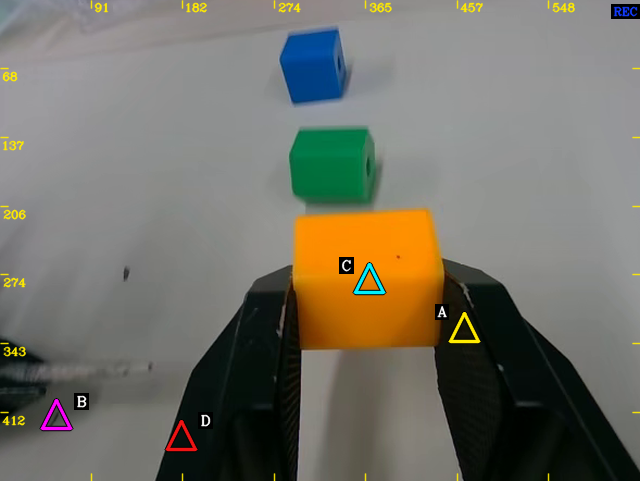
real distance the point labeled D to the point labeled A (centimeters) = 4.7
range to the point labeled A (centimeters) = 7.1
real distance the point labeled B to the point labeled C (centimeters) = 13.8
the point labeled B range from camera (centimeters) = 15.1
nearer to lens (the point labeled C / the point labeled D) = point labeled D
